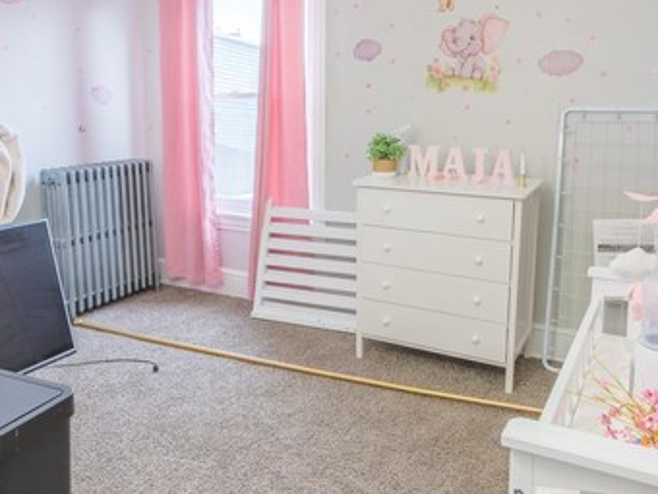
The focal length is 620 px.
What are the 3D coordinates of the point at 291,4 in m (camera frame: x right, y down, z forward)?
(-0.20, -1.29, 3.17)

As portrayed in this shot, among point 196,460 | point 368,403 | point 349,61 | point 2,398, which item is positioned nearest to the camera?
point 2,398

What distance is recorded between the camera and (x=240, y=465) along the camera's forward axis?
6.93ft

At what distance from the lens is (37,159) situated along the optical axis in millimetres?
3351

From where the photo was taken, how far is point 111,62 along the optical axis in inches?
144

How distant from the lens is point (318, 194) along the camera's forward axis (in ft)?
11.2

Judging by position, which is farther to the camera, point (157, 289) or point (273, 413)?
point (157, 289)

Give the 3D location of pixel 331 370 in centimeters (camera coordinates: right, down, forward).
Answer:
(1, 54, 283)

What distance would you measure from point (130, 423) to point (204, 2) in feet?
7.60

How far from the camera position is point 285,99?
3295mm

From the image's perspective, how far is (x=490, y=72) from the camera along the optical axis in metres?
2.84

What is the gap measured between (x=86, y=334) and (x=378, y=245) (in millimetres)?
1590

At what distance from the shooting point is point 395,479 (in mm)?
2053

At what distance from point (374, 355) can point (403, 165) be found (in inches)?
37.0

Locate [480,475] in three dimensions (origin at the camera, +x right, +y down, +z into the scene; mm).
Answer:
(487, 726, 2077)

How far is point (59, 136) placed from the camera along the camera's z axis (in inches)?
135

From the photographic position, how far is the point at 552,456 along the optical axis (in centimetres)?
77

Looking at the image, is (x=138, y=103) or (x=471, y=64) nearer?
(x=471, y=64)

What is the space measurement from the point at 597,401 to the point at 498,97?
2041 mm

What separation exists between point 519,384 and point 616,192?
94cm

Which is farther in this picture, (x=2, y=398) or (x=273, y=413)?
(x=273, y=413)

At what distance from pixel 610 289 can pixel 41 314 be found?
7.90 ft

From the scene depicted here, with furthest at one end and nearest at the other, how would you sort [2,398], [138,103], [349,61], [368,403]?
[138,103] → [349,61] → [368,403] → [2,398]
